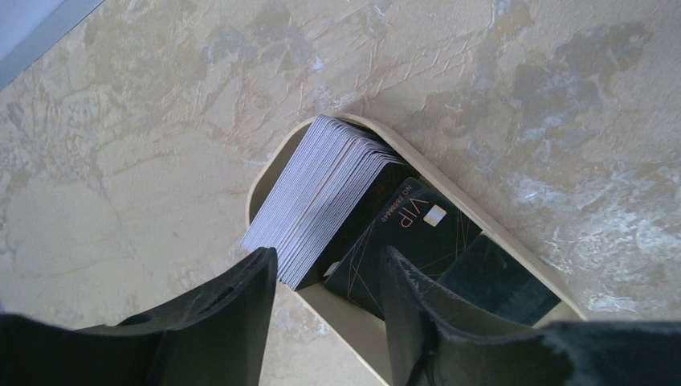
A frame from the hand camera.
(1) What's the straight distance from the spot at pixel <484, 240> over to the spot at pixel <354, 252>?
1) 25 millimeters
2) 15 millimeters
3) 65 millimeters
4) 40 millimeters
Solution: 3)
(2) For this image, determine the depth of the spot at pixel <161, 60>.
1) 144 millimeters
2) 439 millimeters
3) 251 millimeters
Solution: 3)
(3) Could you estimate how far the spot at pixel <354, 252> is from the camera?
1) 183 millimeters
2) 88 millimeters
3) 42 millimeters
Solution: 1)
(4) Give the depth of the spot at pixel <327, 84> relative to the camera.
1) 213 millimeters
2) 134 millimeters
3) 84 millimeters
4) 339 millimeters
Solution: 1)
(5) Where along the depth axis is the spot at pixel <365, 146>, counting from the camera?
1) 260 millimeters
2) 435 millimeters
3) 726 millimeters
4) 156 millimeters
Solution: 4)
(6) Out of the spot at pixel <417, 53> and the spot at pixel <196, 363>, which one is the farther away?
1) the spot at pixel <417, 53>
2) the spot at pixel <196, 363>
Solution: 1)
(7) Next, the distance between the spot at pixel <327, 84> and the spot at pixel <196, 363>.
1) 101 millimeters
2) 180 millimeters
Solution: 2)
